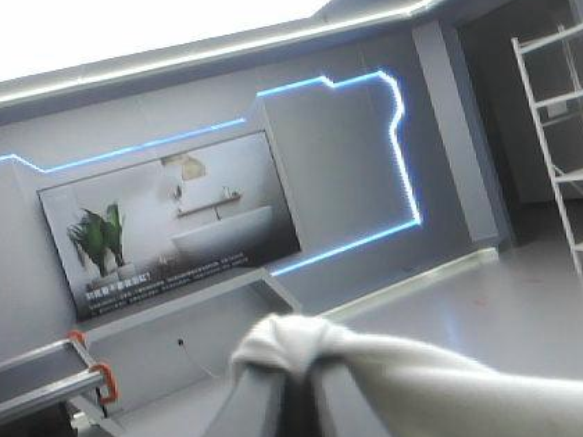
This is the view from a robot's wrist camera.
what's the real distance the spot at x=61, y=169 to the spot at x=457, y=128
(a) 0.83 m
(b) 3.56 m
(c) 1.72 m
(b) 3.56 m
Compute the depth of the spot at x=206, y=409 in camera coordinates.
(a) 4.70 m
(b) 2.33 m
(a) 4.70 m
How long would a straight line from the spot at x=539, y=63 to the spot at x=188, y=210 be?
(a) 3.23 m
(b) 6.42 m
(a) 3.23 m
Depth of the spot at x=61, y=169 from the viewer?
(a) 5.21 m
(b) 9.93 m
(a) 5.21 m
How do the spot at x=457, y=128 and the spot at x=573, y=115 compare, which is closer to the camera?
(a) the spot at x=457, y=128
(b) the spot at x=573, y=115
(b) the spot at x=573, y=115
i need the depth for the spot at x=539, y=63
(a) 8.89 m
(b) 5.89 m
(b) 5.89 m
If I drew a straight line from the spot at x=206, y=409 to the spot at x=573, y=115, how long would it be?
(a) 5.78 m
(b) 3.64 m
(b) 3.64 m
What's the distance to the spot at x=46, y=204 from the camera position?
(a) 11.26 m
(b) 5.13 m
(b) 5.13 m
